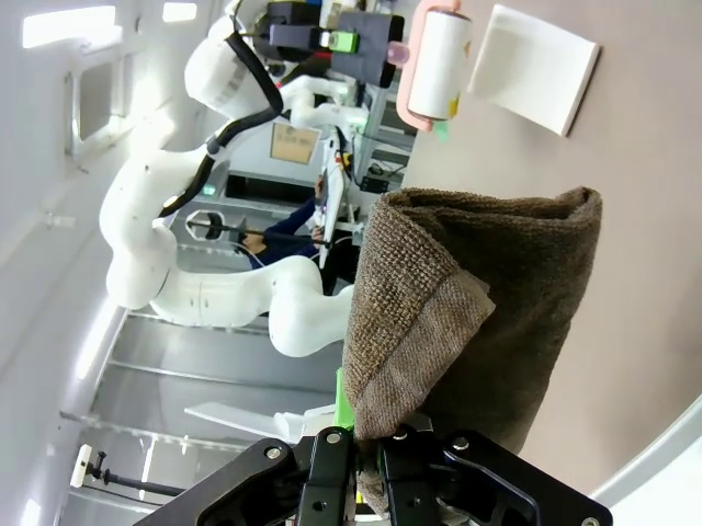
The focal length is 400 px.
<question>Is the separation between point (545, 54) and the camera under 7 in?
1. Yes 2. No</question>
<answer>2. No</answer>
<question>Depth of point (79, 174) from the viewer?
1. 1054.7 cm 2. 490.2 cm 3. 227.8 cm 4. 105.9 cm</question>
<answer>3. 227.8 cm</answer>
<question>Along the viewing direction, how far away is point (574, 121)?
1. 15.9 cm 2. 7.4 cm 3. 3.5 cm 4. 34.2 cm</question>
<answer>4. 34.2 cm</answer>
